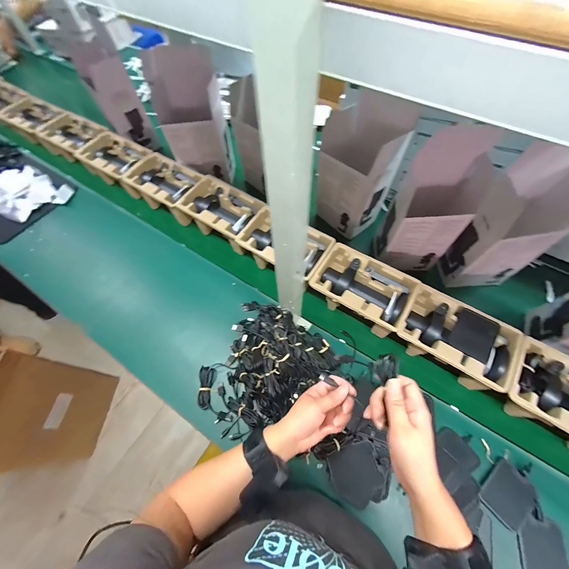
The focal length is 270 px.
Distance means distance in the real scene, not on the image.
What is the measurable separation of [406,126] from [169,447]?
4.601ft

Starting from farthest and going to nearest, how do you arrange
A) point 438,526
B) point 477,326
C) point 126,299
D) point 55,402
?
point 55,402 → point 126,299 → point 477,326 → point 438,526

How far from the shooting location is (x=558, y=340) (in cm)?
55.2

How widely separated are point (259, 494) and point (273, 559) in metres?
0.09

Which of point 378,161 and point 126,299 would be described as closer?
point 378,161

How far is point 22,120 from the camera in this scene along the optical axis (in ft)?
3.27

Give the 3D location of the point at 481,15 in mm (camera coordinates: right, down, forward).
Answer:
(111, -152, 151)

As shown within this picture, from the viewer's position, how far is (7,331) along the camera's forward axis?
53.48 inches

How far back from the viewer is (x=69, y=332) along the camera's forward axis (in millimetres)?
1563

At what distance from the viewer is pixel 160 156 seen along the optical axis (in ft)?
2.77

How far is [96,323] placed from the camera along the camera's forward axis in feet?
2.28

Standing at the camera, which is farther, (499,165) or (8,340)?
(8,340)

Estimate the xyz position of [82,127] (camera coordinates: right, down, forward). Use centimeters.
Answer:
(-70.7, -55.1, 93.4)

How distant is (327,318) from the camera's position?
0.74m

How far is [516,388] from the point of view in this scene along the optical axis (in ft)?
1.67

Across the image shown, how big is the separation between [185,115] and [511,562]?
4.229 feet

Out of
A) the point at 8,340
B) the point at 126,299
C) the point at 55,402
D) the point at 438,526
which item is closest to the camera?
the point at 438,526

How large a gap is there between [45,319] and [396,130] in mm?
1883

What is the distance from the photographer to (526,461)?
1.733 feet

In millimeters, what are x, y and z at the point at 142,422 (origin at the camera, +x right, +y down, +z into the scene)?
(-661, 643, 1243)

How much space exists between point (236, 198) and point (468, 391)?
2.532 ft

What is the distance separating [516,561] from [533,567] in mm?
26
